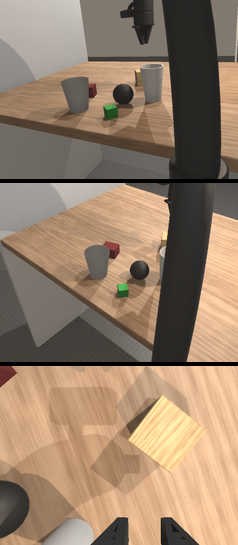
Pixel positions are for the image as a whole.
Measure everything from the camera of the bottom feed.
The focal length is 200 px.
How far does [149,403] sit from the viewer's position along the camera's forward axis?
9.22 inches

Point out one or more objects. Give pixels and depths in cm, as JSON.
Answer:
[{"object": "block", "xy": [166, 434], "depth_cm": 18.6}]

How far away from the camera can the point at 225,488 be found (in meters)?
0.244

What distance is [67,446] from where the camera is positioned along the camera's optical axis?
0.257 metres

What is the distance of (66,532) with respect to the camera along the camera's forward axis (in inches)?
9.44

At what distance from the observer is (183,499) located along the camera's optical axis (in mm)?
254

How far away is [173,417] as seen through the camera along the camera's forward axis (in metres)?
0.182

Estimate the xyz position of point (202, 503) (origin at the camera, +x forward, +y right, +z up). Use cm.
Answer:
(25.1, 10.6, -6.0)

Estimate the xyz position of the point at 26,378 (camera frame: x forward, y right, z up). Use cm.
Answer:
(24.6, -10.9, 9.1)

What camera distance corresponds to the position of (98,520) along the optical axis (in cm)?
27.3

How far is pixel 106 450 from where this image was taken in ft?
0.828
